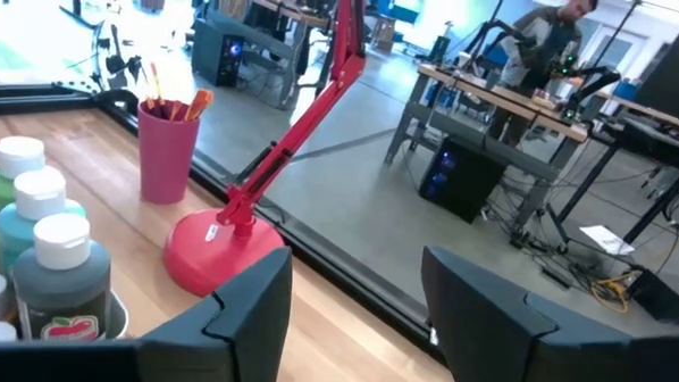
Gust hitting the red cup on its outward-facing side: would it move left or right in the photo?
right

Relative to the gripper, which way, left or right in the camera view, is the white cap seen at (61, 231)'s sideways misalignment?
left

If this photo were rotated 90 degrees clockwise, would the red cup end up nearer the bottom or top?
top

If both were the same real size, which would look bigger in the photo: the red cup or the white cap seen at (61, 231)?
the white cap

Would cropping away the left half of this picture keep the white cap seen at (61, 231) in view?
no

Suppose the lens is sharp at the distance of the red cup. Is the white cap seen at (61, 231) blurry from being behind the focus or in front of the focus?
in front of the focus

